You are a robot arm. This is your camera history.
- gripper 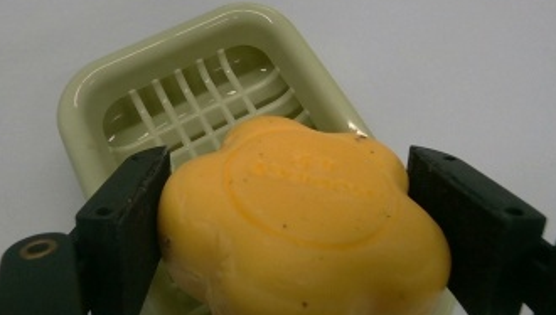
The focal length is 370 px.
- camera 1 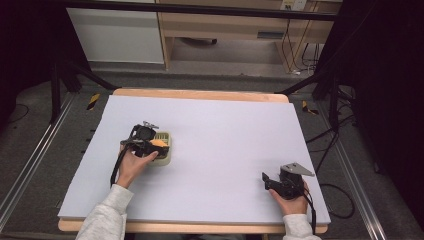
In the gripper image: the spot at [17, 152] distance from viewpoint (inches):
5.3
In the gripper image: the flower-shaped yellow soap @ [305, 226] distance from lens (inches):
2.6
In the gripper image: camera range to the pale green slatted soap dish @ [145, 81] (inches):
4.9
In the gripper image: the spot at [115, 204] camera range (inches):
2.6
